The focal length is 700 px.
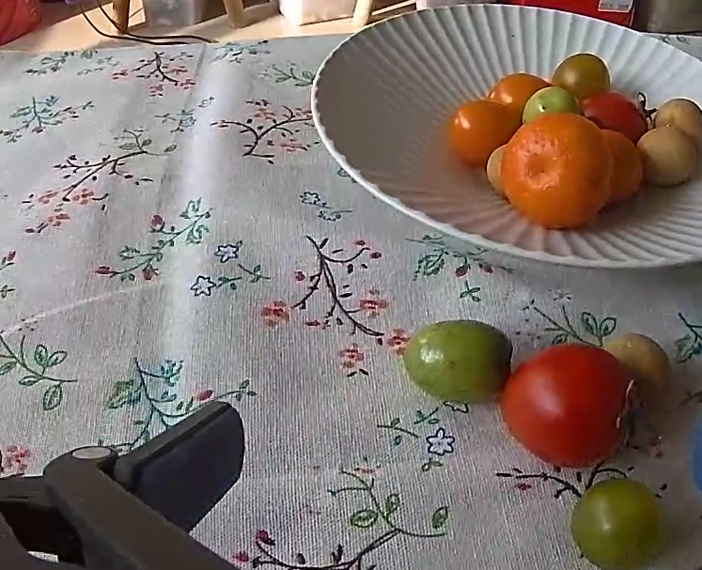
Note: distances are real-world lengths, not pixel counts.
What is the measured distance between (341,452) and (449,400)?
0.123 ft

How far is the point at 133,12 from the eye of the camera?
3.855ft

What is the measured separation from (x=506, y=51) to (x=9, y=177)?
25.6 centimetres

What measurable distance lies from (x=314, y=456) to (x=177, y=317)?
0.242ft

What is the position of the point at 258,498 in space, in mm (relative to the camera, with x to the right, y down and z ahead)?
(-28, 62, 197)

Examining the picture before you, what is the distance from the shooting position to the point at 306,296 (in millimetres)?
253

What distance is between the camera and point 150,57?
15.43 inches

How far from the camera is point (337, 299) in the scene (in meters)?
0.25

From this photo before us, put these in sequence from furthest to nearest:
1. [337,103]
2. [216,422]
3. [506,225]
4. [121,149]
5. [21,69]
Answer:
[21,69]
[121,149]
[337,103]
[506,225]
[216,422]

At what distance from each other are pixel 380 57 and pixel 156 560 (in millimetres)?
280

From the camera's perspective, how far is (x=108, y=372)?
229mm

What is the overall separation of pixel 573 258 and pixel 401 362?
67mm

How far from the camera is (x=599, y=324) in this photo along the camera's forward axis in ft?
0.79

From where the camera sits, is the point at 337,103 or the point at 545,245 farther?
the point at 337,103

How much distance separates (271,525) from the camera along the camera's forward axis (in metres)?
0.19

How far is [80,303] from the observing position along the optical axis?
24.8cm

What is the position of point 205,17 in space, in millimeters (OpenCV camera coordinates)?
(-275, -474, 1183)

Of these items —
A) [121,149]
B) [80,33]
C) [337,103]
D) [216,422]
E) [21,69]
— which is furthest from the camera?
[80,33]

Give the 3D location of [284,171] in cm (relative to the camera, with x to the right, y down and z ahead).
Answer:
(-2.9, -4.8, 29.9)

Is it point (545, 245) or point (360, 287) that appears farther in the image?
point (360, 287)

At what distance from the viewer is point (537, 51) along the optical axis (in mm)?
341

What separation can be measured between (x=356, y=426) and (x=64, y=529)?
5.31 inches

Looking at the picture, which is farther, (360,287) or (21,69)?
(21,69)
